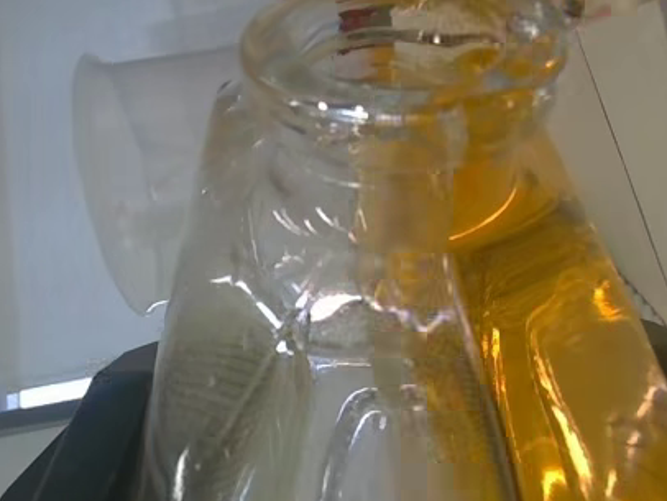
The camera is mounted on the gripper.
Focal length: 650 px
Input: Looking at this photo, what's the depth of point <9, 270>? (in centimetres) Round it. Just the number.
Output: 64
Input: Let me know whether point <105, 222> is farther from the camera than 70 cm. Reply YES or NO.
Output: NO.
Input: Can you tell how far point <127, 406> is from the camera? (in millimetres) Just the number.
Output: 69
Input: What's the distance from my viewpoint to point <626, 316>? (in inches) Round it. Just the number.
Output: 3
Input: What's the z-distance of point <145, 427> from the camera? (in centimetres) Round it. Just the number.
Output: 7
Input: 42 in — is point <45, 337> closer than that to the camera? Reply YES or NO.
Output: YES.
